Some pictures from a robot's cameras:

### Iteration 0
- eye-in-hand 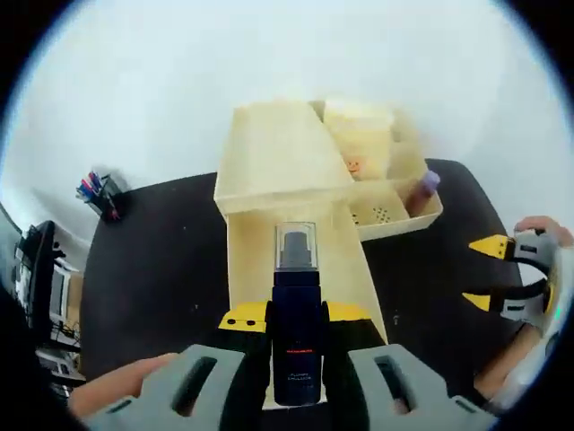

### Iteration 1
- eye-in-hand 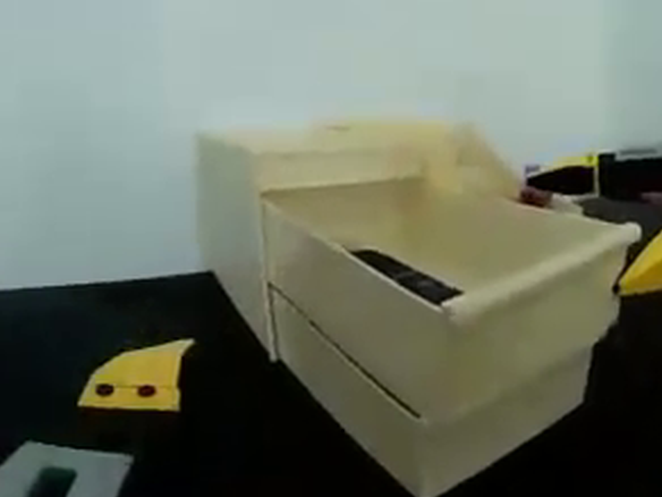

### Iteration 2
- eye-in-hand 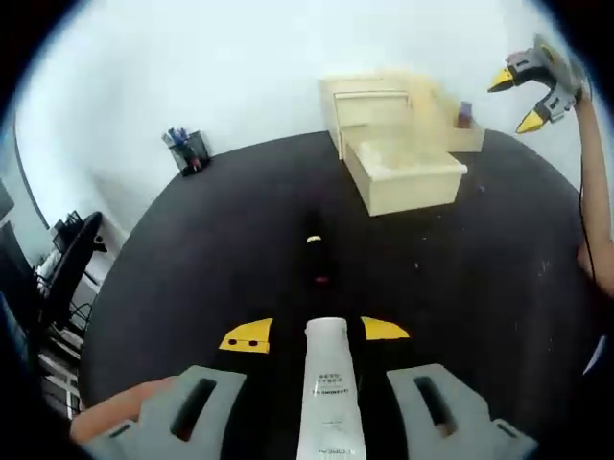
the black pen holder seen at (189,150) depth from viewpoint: 42.3 cm.
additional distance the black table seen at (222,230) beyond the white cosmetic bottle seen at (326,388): 15.9 cm.
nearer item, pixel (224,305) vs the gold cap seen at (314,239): Pixel (224,305).
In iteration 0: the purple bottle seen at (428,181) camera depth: 24.5 cm.
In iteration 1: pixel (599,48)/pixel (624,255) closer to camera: Pixel (624,255).
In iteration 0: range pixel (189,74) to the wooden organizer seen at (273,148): 20.8 cm.
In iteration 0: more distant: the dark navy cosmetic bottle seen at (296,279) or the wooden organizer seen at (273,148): The wooden organizer.
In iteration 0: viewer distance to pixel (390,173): 32.1 cm.
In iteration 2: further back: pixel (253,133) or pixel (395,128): Pixel (253,133).
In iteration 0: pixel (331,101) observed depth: 24.1 cm.
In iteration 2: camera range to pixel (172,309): 17.0 cm.
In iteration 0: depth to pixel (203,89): 24.2 cm.
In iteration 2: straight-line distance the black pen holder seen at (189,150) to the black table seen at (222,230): 32.6 cm.
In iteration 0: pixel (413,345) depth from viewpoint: 19.3 cm.
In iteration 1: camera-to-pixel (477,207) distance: 30.2 cm.
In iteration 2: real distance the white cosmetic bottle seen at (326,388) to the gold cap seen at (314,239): 13.8 cm.
